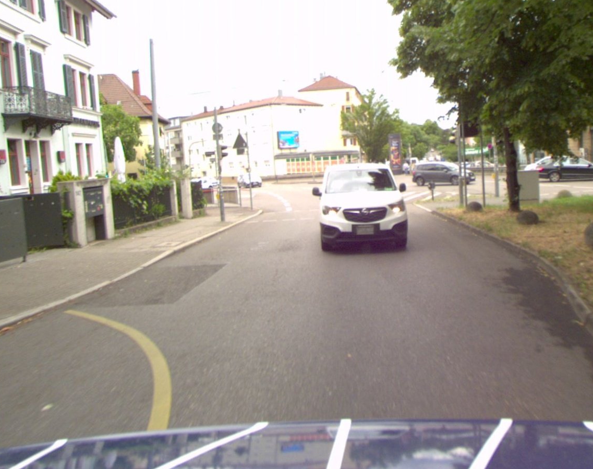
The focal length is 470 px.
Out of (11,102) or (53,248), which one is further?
(11,102)

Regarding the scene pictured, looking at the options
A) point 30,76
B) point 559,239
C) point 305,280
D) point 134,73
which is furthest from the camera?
point 134,73

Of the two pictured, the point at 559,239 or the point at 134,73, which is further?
the point at 134,73

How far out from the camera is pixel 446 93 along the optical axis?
38.9 ft

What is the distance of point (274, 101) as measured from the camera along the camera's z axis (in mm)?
74567

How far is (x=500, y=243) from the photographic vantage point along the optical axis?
9.26 meters

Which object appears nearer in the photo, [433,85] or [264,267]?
[264,267]

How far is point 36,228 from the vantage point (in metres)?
11.9

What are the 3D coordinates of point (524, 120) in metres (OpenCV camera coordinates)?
(4.84, -2.38, 9.29)

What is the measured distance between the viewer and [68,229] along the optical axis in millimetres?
11902

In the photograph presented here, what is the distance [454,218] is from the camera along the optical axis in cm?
1384

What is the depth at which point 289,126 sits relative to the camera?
253 ft

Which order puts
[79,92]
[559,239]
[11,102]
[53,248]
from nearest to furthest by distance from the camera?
[559,239], [53,248], [11,102], [79,92]

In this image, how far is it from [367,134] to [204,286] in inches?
2058

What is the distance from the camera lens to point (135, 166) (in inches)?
2313

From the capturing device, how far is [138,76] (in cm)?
6130

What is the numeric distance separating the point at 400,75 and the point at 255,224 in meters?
7.73

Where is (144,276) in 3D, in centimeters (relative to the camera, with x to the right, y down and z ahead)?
(-283, 76, 965)

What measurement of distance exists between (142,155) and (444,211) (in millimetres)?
49435

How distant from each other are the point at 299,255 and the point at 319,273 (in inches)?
82.1

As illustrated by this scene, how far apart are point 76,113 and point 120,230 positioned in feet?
38.1

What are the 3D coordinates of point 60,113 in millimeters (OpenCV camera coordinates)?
(-9138, -4825, 19483)

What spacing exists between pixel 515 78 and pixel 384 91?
4800 centimetres
